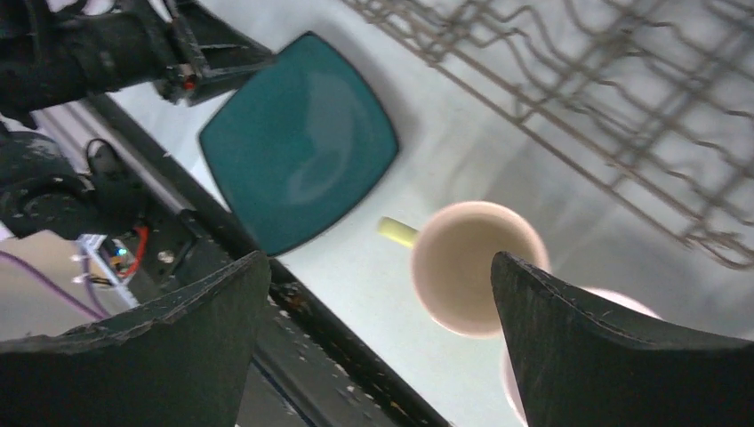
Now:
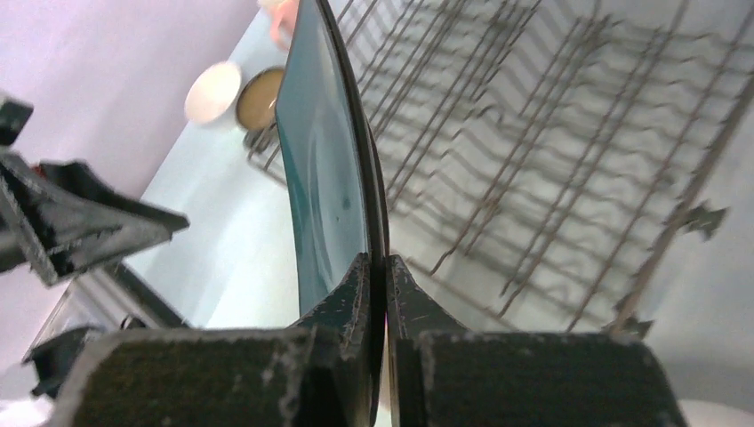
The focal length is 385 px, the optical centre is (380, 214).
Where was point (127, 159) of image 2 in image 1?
out of view
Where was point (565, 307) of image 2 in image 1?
[697, 190]
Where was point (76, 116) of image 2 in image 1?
out of view
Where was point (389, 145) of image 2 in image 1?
out of view
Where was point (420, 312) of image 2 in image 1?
on the gripper
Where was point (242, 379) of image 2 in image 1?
on the gripper
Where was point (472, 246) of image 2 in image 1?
[577, 97]
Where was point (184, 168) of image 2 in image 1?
out of view
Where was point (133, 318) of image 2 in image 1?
[102, 143]
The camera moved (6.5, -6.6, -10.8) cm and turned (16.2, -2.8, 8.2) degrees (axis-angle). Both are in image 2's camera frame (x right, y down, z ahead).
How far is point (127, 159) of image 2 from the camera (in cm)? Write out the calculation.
In image 1: out of view, so can't triangulate
Depth by eye ≈ 70.4 cm
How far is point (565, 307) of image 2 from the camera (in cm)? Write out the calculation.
In image 1: (697, 190)
Lens distortion: small
Corrected for the turn = (697, 190) rotated by (-16.2, 2.8, -8.2) degrees = (733, 252)
Disparity in x = 733 − 565 = 168 px
Pixels from centre = 733 − 380 = 353 px
Depth = (focal length × move right − pixels from centre × move ahead) / disparity = (385 × 6.5 − 353 × (-10.8)) / 168 = (2502.5 − (-3812.4)) / 168 = 6314.9 / 168 = 37.6 cm
